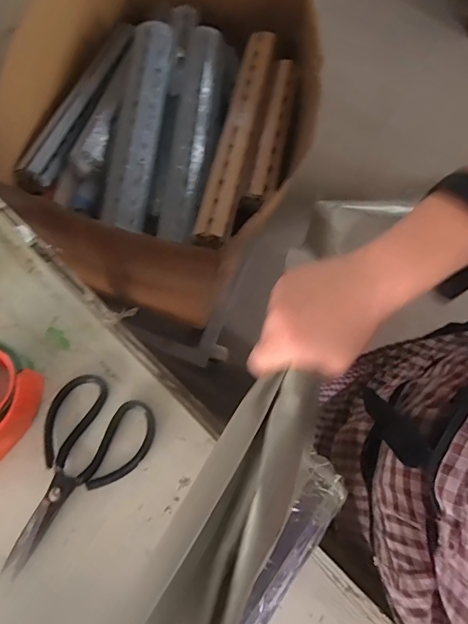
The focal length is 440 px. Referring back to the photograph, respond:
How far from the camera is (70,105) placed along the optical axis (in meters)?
1.064

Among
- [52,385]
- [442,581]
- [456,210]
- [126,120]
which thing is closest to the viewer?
[442,581]

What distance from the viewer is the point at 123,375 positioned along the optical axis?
0.497 meters

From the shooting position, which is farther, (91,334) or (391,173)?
(391,173)

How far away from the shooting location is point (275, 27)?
114.3 centimetres

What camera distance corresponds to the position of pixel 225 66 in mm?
1151

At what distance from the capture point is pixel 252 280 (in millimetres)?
1136

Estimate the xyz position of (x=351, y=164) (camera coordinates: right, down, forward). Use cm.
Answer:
(46.6, -59.2, 182.9)

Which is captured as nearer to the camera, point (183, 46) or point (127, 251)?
point (127, 251)

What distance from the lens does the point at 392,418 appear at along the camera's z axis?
16.29 inches

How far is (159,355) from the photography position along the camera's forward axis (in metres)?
1.222

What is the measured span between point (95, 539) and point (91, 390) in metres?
0.155

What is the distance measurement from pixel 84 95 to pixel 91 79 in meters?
0.048

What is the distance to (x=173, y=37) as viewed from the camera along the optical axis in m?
1.115

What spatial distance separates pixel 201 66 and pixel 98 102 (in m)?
0.262

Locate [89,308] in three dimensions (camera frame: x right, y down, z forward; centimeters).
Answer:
(-17.5, -0.4, 52.2)

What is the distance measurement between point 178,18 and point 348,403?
3.494 ft

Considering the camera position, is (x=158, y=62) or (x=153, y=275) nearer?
(x=153, y=275)

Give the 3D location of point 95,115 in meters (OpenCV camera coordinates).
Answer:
(-0.334, -0.469, 1.042)

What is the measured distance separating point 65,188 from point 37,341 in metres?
0.692

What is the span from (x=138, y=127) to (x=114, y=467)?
81.3cm

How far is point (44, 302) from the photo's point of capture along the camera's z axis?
1.711 ft

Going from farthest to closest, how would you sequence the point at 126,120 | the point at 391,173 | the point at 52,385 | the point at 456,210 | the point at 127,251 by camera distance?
the point at 391,173
the point at 126,120
the point at 127,251
the point at 52,385
the point at 456,210
